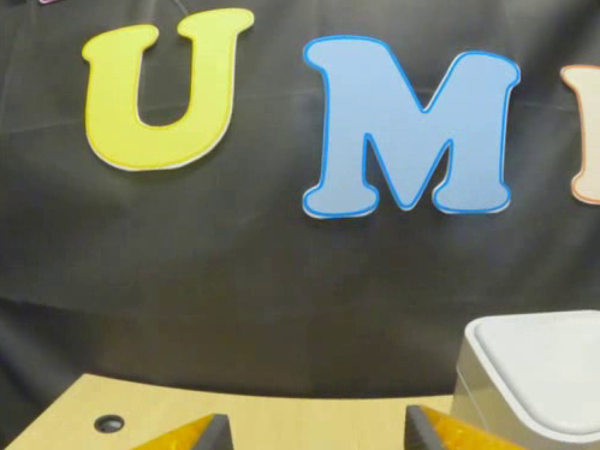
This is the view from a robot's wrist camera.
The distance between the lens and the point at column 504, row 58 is 0.549 m.
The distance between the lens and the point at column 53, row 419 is 0.514 m.
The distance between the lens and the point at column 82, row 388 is 0.630 m.
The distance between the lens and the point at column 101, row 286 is 0.619 m.
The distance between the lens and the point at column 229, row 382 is 0.633 m.
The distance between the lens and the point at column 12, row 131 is 0.601 m.
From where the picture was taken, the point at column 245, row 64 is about 0.576 m away.
